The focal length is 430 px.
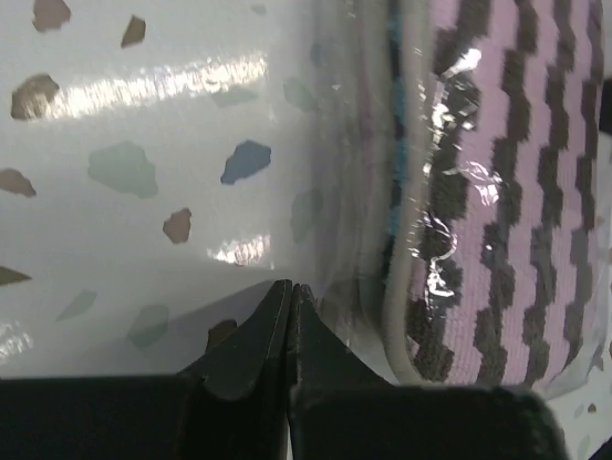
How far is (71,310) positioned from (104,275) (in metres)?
0.01

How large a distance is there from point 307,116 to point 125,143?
6.0cm

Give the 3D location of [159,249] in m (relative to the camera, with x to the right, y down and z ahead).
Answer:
(-0.044, 0.006, 0.132)

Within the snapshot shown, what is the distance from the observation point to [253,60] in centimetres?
13.9

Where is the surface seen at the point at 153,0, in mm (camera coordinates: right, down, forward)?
(-44, -66, 123)

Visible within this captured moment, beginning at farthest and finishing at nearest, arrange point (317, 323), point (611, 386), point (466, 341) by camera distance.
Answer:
point (611, 386)
point (466, 341)
point (317, 323)

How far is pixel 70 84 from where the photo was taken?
0.381 ft

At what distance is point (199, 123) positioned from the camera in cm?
13.3

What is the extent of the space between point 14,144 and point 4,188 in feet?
0.04

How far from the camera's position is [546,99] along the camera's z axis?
12.8 centimetres

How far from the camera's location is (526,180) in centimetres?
12.7

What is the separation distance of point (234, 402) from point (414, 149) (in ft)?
0.29

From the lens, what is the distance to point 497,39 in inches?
4.56

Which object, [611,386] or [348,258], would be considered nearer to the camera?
[348,258]

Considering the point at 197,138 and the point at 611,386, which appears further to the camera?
the point at 611,386

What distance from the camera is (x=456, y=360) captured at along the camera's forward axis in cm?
12.5

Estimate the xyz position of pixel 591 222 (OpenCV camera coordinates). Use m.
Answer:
(0.099, -0.003, 0.147)

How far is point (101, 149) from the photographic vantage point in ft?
0.40

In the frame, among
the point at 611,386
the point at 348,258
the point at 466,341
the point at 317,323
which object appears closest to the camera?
the point at 317,323

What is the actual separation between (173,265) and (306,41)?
0.09 m

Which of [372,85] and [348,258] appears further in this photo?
[348,258]

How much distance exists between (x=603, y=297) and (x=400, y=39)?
23.2cm

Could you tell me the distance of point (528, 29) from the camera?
121mm
